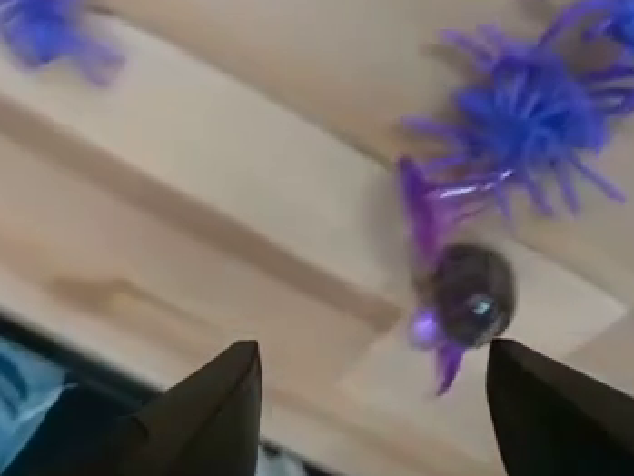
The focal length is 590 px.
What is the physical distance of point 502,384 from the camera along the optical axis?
9.7 centimetres

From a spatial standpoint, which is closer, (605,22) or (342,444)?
(605,22)

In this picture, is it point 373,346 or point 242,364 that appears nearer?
point 242,364

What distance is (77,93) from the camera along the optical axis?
0.131 meters

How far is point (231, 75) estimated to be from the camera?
4.57 inches

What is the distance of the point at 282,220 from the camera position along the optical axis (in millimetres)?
138

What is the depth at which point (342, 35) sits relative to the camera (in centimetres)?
10.4

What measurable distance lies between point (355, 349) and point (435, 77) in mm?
83

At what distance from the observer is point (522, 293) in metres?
0.129

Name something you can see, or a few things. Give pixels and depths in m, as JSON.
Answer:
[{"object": "small dark round trinket", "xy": [469, 291], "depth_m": 0.119}]

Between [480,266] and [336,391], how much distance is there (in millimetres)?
75

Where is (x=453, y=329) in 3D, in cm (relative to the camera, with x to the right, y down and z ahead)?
(2.9, 1.9, 12.3)

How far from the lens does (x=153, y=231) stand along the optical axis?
6.05 inches

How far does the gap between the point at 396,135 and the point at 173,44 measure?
1.84 inches

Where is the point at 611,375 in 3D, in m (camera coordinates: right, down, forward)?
(0.071, 0.033, 0.138)

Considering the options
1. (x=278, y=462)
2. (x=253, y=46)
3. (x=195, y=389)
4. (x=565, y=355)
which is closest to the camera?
(x=195, y=389)

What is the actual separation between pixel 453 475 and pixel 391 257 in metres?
0.095

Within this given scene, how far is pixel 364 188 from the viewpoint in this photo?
0.124 metres
